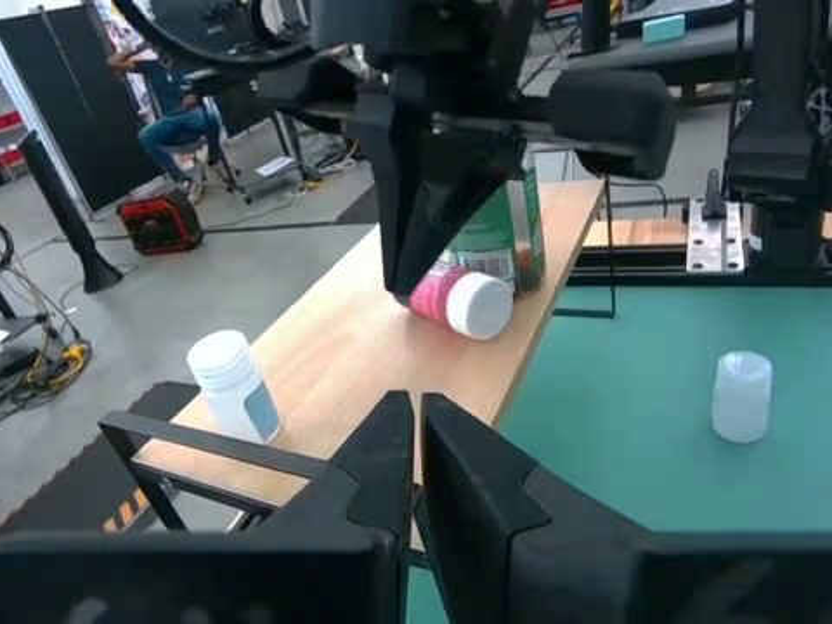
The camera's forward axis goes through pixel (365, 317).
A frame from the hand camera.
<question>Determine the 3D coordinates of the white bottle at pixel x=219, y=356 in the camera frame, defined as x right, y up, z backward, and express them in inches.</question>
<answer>(-2.9, -0.8, -11.1)</answer>
